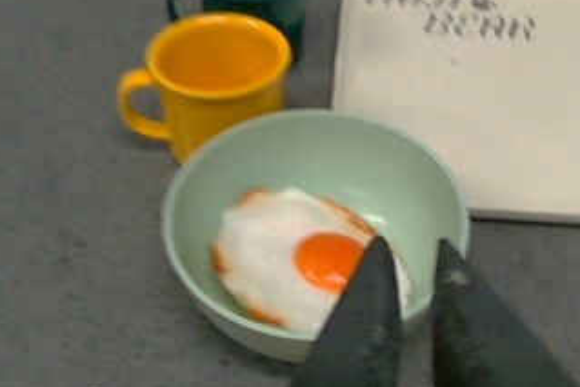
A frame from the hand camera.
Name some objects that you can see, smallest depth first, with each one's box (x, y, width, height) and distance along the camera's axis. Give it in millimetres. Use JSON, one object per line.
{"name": "fried egg", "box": [211, 187, 200, 147], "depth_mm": 340}
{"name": "green bowl", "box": [162, 109, 309, 253], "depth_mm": 374}
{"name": "yellow mug", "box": [118, 13, 173, 151], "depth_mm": 429}

